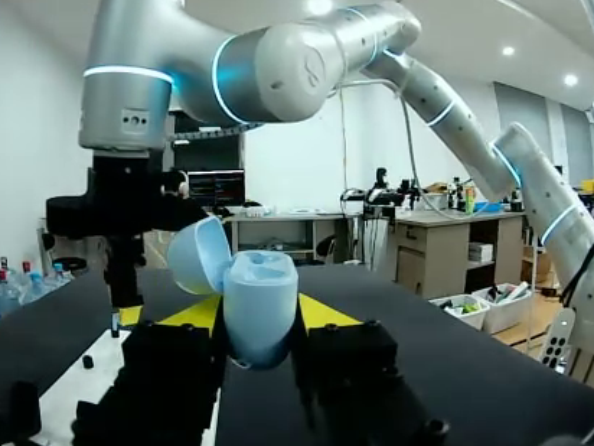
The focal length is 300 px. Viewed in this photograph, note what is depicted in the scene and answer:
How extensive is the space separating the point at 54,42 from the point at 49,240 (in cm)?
189.5

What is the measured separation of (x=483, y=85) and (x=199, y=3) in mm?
3682

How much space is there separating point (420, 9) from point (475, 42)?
3.067ft

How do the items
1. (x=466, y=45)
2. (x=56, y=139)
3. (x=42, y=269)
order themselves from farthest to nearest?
(x=466, y=45), (x=56, y=139), (x=42, y=269)

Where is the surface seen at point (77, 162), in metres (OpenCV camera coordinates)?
(-2.309, -0.579, 2.549)

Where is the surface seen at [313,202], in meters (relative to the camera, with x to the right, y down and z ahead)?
(0.165, -0.198, 3.013)

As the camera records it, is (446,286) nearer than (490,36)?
Yes

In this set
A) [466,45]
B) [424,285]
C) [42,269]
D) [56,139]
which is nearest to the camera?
[424,285]

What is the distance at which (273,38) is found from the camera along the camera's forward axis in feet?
0.74

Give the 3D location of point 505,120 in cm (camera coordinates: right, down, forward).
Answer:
(297.5, -127.5, 334.1)

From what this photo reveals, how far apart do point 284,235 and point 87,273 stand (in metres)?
2.33

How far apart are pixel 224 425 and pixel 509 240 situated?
2.27m

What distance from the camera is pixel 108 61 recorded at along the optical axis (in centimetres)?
20.5

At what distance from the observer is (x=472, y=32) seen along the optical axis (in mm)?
2177

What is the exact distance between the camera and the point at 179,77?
0.26 metres

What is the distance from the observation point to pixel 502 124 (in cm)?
333.7

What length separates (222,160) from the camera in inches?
116.97

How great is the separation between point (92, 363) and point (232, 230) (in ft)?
7.61

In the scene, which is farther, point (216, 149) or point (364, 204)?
point (216, 149)

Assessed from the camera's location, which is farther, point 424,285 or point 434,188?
point 434,188

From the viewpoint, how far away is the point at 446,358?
290 millimetres

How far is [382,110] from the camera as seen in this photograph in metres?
3.03

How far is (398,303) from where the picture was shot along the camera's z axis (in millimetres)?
476
